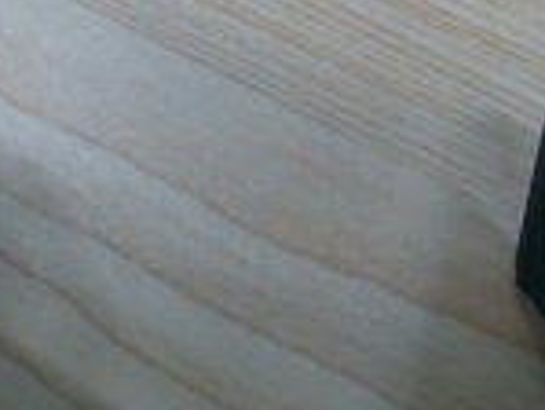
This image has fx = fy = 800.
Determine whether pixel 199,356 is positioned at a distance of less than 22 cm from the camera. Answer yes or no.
yes
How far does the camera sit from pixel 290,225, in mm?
109
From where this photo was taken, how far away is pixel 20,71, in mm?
113
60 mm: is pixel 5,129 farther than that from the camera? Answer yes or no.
yes
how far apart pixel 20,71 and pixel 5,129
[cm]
1.0
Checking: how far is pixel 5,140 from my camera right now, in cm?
10.9
